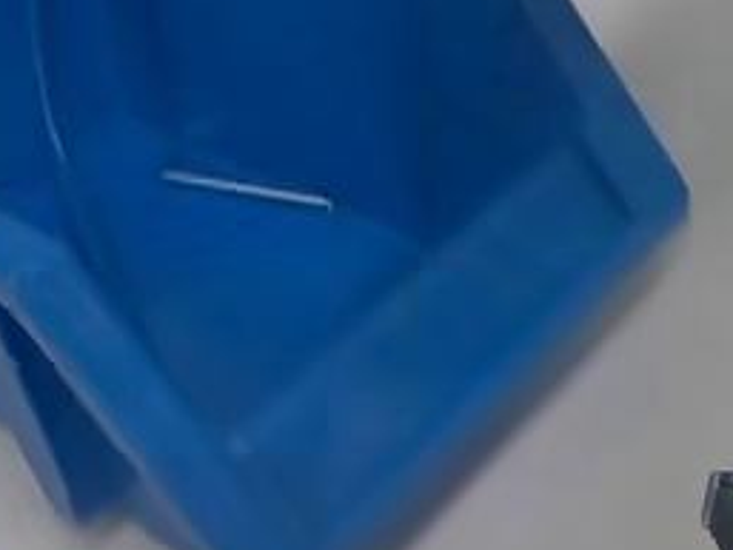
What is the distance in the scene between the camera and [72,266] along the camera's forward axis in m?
0.16

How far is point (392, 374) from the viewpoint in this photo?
7.37 inches

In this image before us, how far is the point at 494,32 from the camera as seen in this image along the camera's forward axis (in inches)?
9.28

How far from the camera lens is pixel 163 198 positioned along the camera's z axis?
0.30 meters

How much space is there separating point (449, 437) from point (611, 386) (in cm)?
5.6

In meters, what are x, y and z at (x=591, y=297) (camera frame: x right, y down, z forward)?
(0.041, 0.005, 0.216)

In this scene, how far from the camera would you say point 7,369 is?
0.18 m

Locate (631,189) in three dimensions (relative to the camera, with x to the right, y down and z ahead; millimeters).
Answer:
(50, -16, 227)

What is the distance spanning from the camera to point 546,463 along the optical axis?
220mm

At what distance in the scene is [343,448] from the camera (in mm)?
177

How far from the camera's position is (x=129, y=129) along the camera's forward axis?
1.040ft

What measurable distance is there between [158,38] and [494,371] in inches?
5.85

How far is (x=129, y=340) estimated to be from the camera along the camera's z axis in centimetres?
16.3

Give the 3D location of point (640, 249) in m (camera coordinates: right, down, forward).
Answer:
(0.052, -0.004, 0.225)

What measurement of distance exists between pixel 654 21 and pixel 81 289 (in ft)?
0.73
